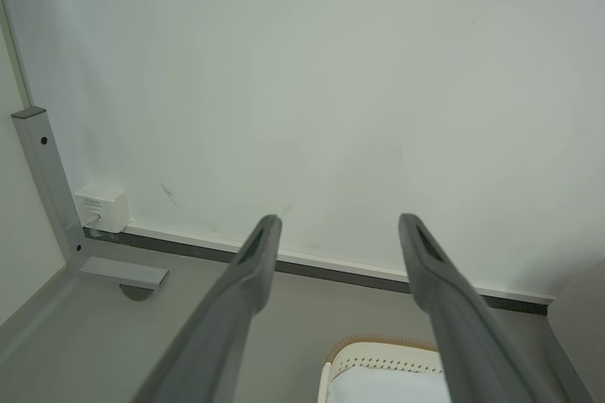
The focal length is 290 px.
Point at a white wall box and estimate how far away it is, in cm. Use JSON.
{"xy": [103, 208], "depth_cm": 61.7}
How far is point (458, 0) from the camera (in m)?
0.44
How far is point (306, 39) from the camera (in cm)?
47.9
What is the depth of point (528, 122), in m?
0.53
